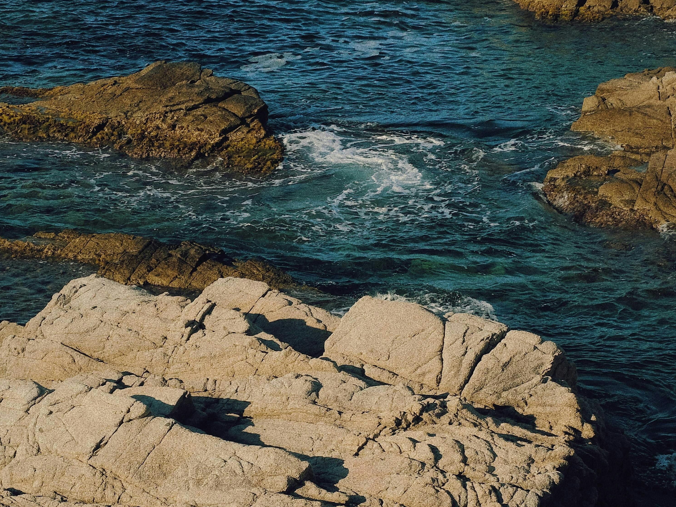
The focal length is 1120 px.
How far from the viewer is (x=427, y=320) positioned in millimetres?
21277

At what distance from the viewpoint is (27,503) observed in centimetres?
1770

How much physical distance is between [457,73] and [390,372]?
33541 mm

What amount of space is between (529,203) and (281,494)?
2488 cm

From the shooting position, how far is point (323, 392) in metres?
19.4

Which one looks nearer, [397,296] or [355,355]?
[355,355]

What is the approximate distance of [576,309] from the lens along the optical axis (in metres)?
33.2

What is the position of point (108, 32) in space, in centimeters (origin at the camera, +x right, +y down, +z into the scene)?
(-1100, -1057, 5375)

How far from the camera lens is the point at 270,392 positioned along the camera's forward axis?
19620 millimetres

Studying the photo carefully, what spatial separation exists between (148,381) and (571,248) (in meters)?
20.3

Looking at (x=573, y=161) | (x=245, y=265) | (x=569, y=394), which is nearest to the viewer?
(x=569, y=394)

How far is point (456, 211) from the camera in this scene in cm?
3924

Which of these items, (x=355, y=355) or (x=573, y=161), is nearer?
(x=355, y=355)

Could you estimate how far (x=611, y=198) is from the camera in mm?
38988

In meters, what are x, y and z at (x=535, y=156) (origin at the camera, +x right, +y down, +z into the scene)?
(7.60, -3.73, 43.55)

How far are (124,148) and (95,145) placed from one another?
1233 mm

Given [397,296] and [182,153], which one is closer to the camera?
[397,296]

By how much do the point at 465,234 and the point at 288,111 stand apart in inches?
496

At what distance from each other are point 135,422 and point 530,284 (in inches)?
746

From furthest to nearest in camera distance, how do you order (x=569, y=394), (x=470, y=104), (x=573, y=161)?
(x=470, y=104) → (x=573, y=161) → (x=569, y=394)

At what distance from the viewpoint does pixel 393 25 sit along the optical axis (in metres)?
58.5

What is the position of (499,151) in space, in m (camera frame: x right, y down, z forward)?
(6.31, -3.98, 44.21)

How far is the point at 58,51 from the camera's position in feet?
168
